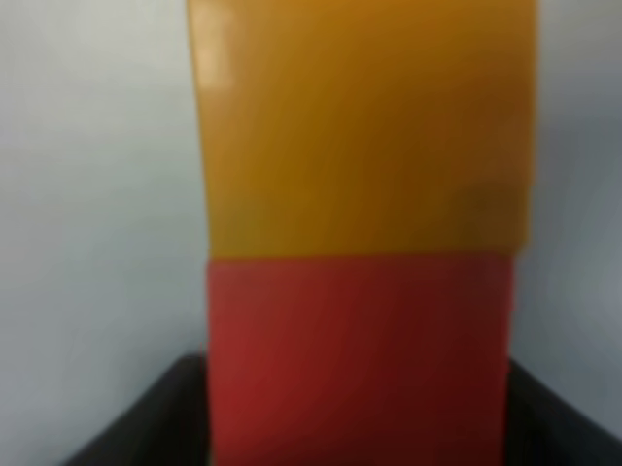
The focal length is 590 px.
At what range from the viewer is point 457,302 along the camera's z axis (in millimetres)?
90

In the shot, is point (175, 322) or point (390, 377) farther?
point (175, 322)

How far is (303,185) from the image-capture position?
88 mm

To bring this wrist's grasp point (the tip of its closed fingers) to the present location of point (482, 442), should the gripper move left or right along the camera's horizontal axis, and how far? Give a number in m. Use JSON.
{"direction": "right", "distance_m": 0.024}

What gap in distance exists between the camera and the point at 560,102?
0.360 ft

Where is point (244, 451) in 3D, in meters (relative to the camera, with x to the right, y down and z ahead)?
(-0.011, 0.034, 0.092)

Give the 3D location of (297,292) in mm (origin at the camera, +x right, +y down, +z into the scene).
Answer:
(-2, 9, 89)

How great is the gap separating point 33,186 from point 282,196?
50 mm

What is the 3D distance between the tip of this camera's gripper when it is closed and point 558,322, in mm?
49

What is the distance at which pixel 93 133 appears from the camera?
0.106m

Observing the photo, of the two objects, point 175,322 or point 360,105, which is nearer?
point 360,105

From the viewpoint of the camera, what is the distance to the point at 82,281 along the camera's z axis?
112 millimetres

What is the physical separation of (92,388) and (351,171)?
2.76 inches

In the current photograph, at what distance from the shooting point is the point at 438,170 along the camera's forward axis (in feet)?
0.292

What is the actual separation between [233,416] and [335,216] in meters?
0.035

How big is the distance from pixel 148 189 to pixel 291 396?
47 mm

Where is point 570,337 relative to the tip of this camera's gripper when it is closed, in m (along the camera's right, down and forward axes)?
(0.050, -0.009, 0.002)

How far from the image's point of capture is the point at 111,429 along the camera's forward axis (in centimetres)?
9.0

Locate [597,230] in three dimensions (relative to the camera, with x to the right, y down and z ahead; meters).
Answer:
(0.056, -0.001, 0.117)

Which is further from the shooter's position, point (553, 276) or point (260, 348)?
point (553, 276)

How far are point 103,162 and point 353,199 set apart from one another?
48 millimetres

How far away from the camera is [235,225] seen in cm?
8.9

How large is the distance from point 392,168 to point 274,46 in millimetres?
25

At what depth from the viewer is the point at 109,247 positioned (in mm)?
111
